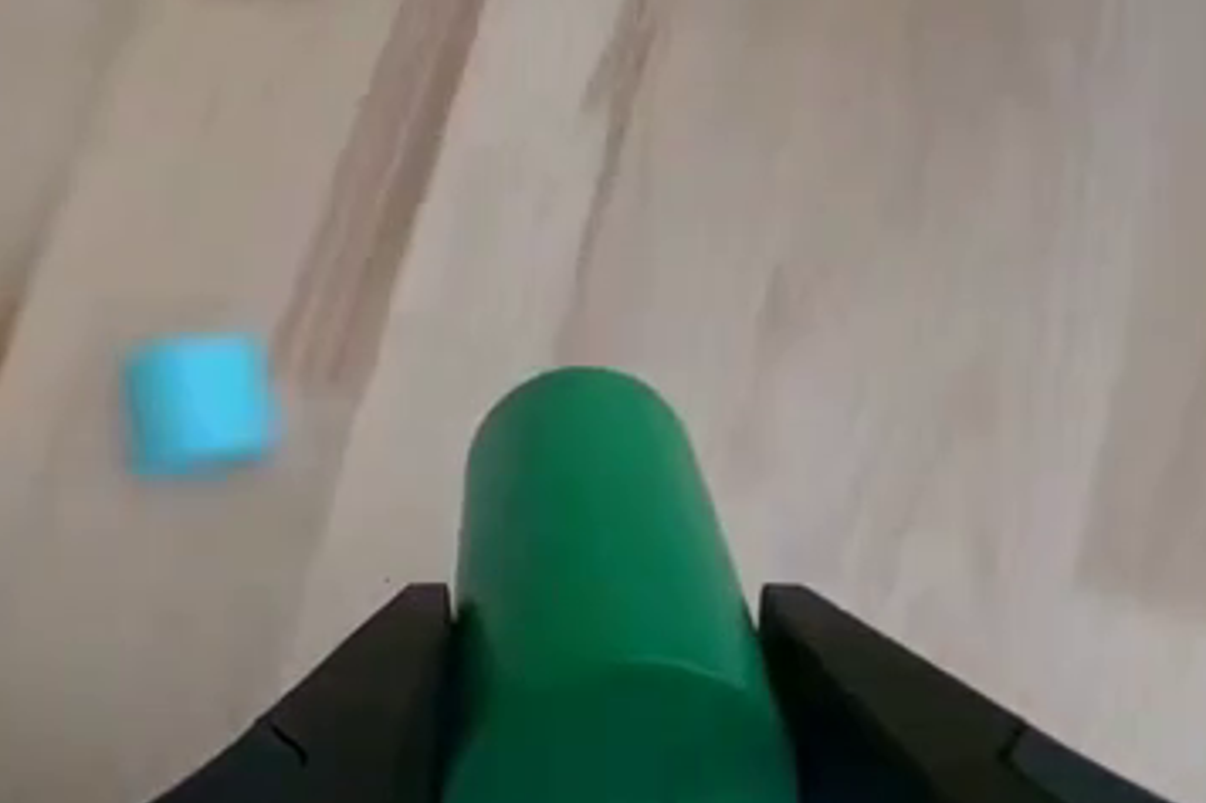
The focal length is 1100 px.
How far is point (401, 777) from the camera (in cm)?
7.2
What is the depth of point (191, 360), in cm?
26.6
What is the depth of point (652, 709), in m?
0.085
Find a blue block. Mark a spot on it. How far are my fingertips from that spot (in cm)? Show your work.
Where the fingertips would meet: at (608, 627), depth ~ 10.9 cm
Blue block: at (201, 404), depth ~ 26.5 cm
Forward = object depth - fingertip depth = 26.5 - 10.9 = 15.6 cm
Right of the fingertips ~ -8.3 cm
Down from the fingertips ~ -2.7 cm
Straight-line distance = sqrt(forward**2 + right**2 + down**2) = sqrt(15.6**2 + (-8.3)**2 + (-2.7)**2) = 17.9 cm
